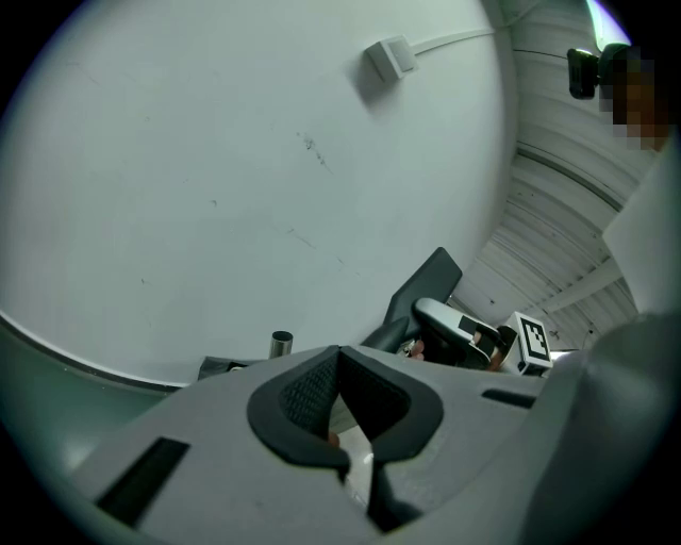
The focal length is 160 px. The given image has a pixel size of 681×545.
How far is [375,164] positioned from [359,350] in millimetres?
399

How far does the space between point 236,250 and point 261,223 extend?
7.9cm

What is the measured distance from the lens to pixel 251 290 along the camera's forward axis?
377mm

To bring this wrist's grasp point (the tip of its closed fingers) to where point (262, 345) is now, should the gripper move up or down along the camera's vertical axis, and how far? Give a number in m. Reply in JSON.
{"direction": "down", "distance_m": 0.222}

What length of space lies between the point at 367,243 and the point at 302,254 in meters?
0.212

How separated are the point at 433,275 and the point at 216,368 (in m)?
0.744

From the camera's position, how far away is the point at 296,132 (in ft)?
0.734

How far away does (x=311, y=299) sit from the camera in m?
0.519

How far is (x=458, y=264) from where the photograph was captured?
129.0 centimetres

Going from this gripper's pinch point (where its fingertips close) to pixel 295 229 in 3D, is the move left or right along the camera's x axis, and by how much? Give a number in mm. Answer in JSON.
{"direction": "left", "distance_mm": 109}

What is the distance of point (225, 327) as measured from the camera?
39.6 centimetres

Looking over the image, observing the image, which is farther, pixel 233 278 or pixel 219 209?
pixel 233 278

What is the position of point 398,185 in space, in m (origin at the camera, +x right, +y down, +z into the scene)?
(0.166, -0.248, 0.414)

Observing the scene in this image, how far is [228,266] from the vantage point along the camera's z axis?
1.013ft

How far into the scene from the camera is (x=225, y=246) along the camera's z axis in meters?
0.281

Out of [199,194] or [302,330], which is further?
[302,330]

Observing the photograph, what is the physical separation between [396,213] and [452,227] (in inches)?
21.27

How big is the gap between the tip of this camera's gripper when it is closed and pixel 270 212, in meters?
0.291

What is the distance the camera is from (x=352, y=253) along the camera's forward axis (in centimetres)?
48.9

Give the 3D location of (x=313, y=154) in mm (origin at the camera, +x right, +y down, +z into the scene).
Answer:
(-52, -224, 264)

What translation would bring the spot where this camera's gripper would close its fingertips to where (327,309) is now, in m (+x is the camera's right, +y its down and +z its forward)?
(-0.059, 0.090, 0.491)

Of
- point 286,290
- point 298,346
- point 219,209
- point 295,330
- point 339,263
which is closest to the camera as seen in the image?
point 219,209

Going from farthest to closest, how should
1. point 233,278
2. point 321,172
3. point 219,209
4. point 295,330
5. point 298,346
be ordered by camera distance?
point 298,346 > point 295,330 > point 233,278 > point 321,172 > point 219,209

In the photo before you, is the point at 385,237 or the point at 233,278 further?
the point at 385,237

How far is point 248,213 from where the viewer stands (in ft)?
0.889

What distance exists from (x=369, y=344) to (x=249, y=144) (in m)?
0.340

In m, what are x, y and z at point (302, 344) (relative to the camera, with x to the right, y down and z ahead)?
(-0.170, 0.327, 0.674)
